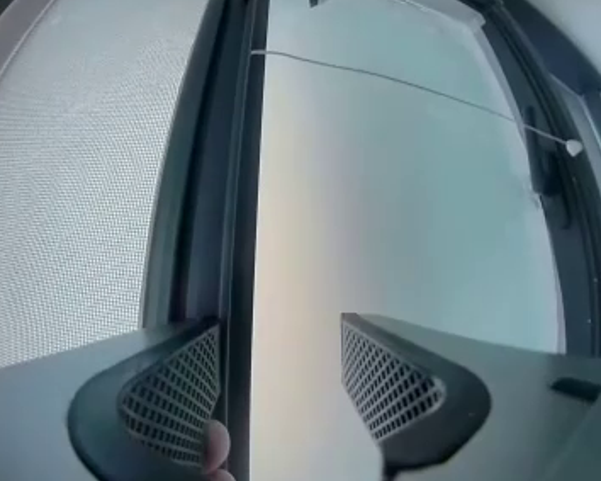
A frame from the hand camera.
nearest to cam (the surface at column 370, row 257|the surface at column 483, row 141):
the surface at column 370, row 257
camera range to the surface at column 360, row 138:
242 mm
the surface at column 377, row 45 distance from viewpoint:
283 mm
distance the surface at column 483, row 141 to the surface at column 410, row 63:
149 mm
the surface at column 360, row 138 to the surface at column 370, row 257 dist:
118 mm
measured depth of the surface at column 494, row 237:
272 mm
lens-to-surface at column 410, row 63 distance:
293 mm
